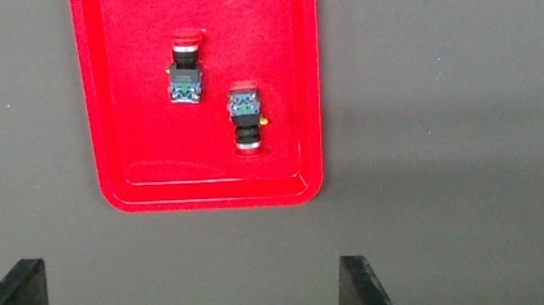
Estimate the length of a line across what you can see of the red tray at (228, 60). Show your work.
Actual size ≈ 26.7 cm
Endpoints: (81, 75), (316, 52)
Size in pixels = √((316 - 81)² + (75 - 52)²) = 236 px
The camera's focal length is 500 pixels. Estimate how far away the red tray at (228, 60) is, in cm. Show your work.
Distance from the camera = focal length · actual size / size in pixels = 500 · 26.7 / 236 = 56.6 cm
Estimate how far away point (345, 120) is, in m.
0.585
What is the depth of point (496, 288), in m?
0.625
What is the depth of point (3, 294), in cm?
12.7
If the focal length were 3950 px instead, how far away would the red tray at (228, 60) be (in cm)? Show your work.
Distance from the camera = focal length · actual size / size in pixels = 3950 · 26.7 / 236 = 446.9 cm
